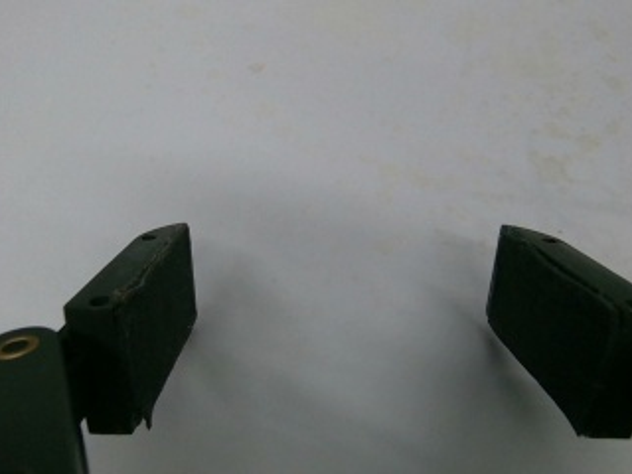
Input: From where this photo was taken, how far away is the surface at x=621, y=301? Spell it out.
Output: six centimetres
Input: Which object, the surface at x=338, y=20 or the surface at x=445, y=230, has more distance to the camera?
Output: the surface at x=338, y=20
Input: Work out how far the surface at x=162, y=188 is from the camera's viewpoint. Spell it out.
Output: thirteen centimetres
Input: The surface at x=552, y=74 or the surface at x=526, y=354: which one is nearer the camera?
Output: the surface at x=526, y=354
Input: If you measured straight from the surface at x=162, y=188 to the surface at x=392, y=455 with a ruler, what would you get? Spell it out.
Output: ten centimetres
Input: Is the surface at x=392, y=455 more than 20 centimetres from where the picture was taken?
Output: nope
